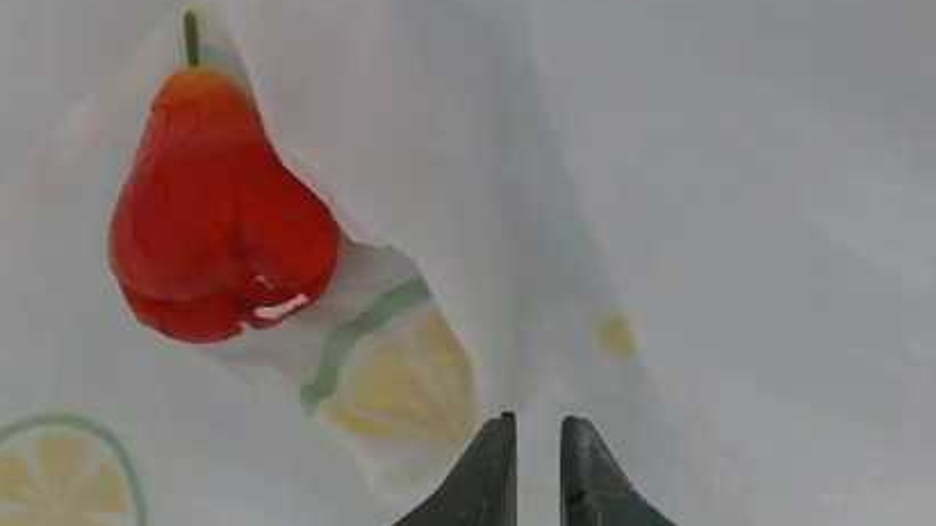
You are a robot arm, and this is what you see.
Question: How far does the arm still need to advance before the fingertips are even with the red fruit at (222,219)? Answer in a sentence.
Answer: Only counting the approach direction, the red fruit at (222,219) is forward of the fingertip plane by 97 mm.

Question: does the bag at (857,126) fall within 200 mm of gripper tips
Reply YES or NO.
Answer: YES

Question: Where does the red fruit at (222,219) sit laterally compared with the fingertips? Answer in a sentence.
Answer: The side offset from the fingertips to the red fruit at (222,219) works out to 85 mm left.

